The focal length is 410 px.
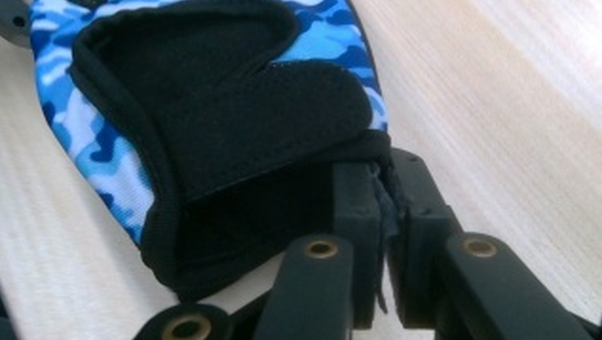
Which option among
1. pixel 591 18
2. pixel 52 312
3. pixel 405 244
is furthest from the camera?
pixel 591 18

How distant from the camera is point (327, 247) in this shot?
0.07 meters

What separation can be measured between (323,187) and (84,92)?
0.186 feet

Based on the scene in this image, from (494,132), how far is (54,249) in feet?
0.50

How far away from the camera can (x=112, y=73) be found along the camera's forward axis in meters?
0.09

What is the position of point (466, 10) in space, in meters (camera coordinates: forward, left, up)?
(0.161, -0.068, 0.065)

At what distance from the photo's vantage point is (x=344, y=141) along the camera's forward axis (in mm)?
88

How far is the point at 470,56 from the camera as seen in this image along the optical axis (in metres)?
0.15

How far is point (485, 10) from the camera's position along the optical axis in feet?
0.53

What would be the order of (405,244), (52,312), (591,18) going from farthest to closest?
(591,18) > (52,312) > (405,244)

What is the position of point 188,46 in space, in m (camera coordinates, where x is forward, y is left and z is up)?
(0.097, 0.026, 0.029)

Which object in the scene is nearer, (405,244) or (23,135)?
(405,244)

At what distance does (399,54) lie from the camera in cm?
15.5

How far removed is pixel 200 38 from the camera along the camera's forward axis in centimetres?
9.7

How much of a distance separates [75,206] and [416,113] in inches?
4.73

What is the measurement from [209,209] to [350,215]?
0.04m

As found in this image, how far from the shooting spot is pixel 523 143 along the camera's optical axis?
142 mm

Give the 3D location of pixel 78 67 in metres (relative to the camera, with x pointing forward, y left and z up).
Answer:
(0.095, 0.049, 0.023)

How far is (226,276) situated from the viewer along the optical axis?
98mm

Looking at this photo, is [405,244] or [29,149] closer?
[405,244]

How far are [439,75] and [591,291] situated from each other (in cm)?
8.9

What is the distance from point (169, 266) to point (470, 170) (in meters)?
0.10

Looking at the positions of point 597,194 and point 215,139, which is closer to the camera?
point 215,139
